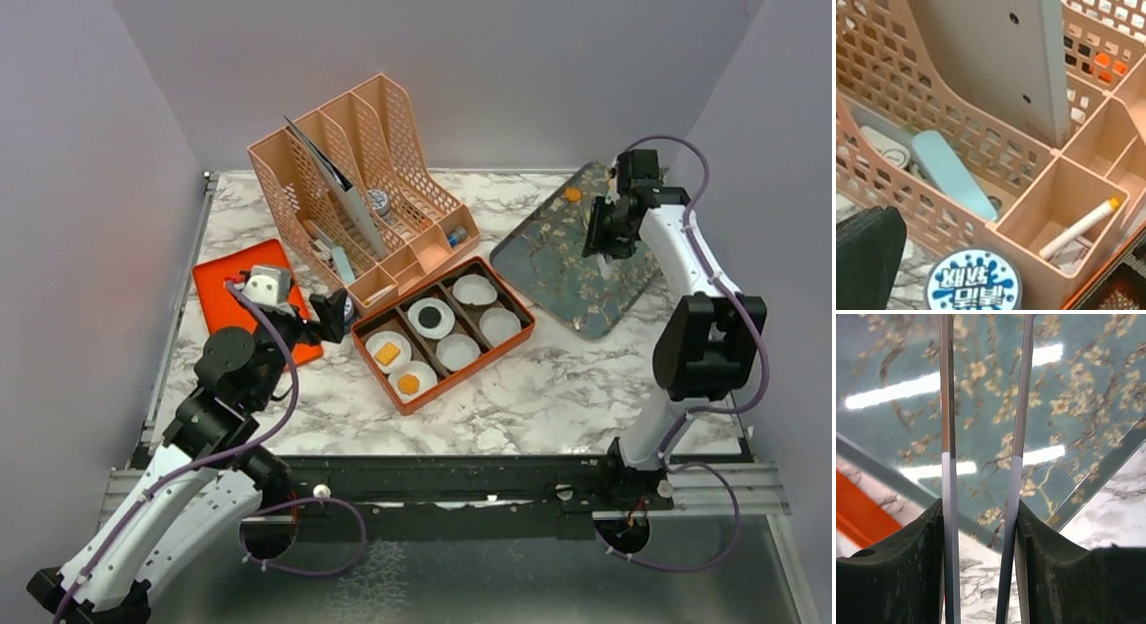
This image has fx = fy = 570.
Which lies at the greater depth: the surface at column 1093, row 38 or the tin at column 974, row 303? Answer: surface at column 1093, row 38
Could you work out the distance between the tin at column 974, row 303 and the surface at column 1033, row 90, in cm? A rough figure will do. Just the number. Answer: 15
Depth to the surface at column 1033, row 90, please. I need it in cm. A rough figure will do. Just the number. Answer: 41
